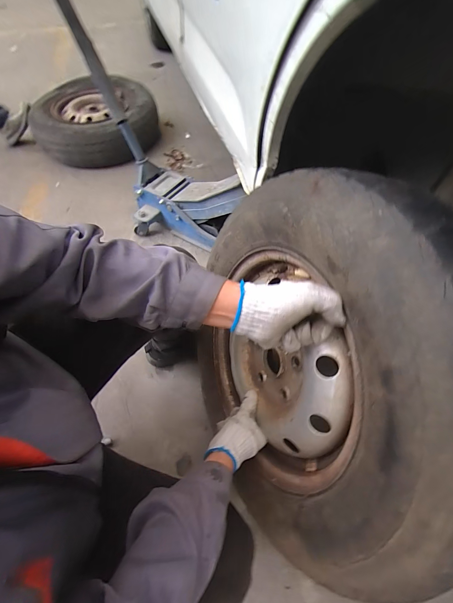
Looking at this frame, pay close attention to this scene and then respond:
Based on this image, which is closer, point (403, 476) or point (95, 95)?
point (403, 476)

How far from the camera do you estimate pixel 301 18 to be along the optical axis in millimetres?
321

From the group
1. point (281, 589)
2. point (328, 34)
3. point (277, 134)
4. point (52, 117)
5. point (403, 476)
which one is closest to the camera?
point (403, 476)

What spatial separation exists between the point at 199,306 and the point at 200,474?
0.254 meters

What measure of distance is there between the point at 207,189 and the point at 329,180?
2.272 ft

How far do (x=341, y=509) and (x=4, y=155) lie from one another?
2009mm

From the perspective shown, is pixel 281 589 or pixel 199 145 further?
pixel 199 145

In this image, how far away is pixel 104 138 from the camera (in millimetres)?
1228

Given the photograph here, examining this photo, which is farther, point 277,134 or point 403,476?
point 277,134

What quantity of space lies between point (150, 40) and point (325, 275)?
2723mm

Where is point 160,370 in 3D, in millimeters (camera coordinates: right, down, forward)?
(-193, 201, 817)

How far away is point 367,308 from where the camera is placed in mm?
280

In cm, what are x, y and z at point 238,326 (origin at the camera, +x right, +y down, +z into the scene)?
(1.3, 3.0, 32.6)

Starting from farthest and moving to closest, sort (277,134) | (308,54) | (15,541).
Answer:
(277,134), (308,54), (15,541)

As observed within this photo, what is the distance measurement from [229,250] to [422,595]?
1.650 feet

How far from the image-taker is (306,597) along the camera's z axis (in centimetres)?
55.5

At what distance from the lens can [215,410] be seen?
616 mm

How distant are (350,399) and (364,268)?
17.0 centimetres

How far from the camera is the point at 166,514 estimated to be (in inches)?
13.73

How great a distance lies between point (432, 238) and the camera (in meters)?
0.254

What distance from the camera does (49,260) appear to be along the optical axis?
10.97 inches

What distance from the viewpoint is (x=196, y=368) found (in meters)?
0.818

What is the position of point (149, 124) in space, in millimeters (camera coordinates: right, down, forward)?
(-373, -857, 1354)
